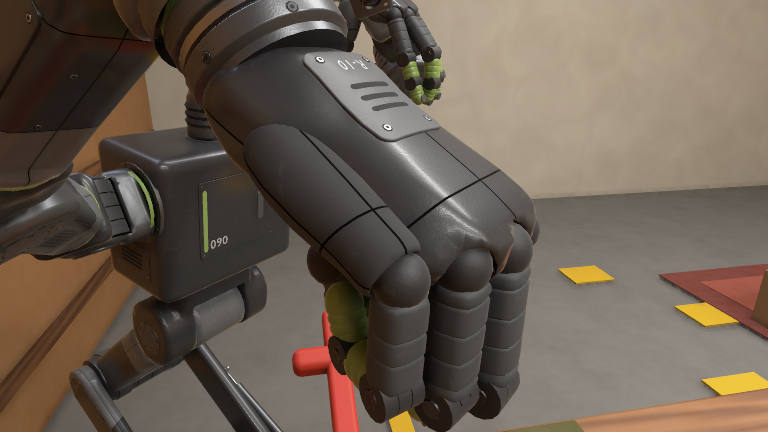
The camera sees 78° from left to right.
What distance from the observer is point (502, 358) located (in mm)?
145

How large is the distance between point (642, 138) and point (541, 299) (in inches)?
108.70

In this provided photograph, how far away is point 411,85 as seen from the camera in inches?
19.47

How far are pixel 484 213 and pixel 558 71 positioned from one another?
4475mm

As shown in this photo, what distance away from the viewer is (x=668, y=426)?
62.5 cm

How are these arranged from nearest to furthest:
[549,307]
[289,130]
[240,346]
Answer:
[289,130] < [240,346] < [549,307]

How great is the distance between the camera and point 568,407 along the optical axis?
1.825m

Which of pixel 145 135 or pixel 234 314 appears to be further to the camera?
pixel 234 314

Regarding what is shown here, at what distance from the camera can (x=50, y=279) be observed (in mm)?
1821

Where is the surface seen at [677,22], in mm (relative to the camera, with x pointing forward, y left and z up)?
(4230, -2628, 1732)

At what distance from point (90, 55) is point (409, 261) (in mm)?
178

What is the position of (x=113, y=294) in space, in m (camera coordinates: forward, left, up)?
(2.438, 1.396, -0.405)

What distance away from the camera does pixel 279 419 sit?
5.775ft

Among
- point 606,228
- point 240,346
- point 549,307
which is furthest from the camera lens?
point 606,228

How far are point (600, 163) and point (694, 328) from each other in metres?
2.471

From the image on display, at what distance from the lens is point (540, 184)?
14.656 ft

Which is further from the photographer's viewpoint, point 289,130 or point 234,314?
point 234,314

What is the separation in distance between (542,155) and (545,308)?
7.217 ft

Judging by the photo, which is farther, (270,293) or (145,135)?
(270,293)

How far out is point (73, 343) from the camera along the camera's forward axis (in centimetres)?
197.3

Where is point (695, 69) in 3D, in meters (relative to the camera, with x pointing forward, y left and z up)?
(4.414, -2.910, 1.369)

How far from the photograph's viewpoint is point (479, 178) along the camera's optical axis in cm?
14.3

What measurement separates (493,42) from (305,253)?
2.355 m
